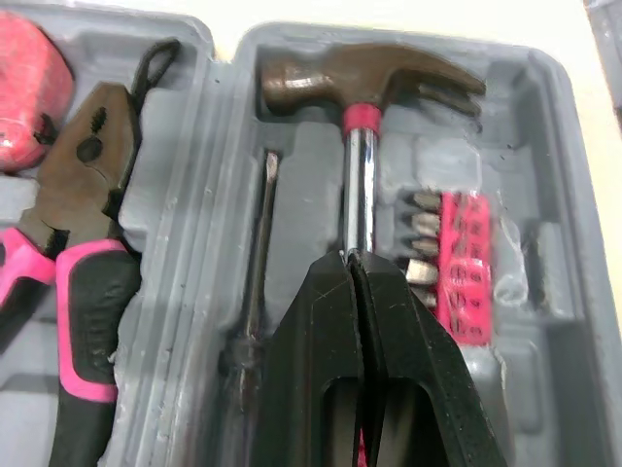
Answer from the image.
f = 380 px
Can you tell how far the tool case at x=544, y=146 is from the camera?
roughly 5.2 inches
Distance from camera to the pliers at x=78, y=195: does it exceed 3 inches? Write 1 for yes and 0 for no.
1
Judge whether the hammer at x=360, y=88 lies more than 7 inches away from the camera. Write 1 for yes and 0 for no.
0
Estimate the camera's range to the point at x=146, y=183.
roughly 4.6 inches
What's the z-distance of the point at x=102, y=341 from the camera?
roughly 3.9 inches
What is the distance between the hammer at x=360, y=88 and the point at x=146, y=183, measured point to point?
roughly 3.0 inches
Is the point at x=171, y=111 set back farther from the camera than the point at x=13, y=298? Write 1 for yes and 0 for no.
1
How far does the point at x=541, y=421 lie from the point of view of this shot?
roughly 4.2 inches
